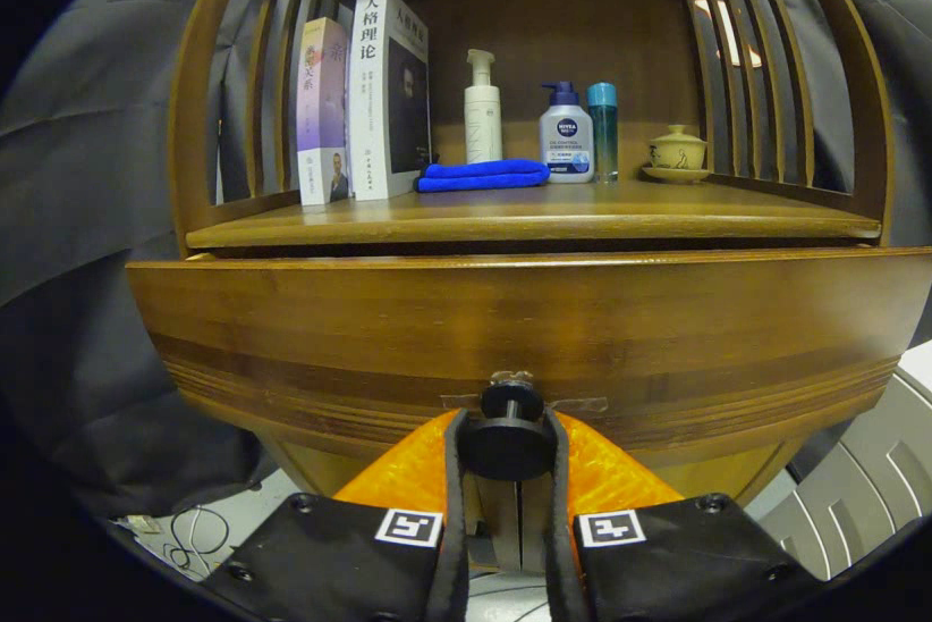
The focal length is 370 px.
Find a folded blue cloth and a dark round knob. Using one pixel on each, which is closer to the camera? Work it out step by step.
Folded blue cloth: at (483, 170), depth ≈ 36.7 cm
Dark round knob: at (509, 435), depth ≈ 11.2 cm
Comparison: 11.2 < 36.7
Answer: dark round knob
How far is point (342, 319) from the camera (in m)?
0.148
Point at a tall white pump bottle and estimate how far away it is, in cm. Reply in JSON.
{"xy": [481, 111], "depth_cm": 39.5}
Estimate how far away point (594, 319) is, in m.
0.139
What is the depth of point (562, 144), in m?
0.395
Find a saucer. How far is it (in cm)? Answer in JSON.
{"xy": [677, 176], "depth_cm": 40.1}
